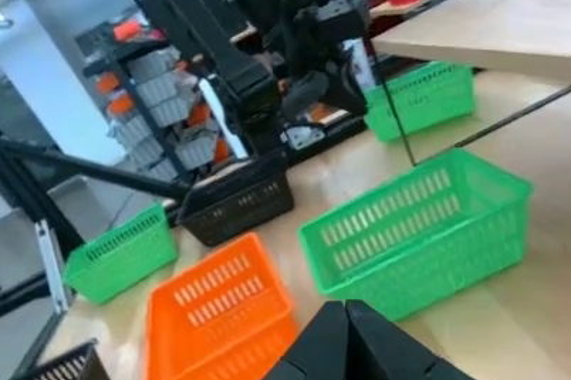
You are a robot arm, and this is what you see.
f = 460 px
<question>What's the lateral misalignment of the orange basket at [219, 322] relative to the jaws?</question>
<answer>8.3 cm left</answer>
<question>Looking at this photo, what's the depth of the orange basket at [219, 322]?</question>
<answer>41.9 cm</answer>
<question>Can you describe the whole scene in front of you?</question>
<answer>I see a light wooden tabletop, tilted in my view, with several slotted plastic baskets in green, orange and black. Black robotic equipment stands behind them, and there are shelves with grey and orange items in the background. Part of a dark gripper shows at the bottom of the view.</answer>
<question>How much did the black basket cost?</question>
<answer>I can't tell from the photo</answer>
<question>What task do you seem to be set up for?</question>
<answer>Possibly sorting items into baskets</answer>
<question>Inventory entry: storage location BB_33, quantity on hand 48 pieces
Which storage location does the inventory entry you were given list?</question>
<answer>The entry lists storage location BB_33.</answer>
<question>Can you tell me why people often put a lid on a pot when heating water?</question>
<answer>A lid keeps heat in, so the water boils faster and uses less energy.</answer>
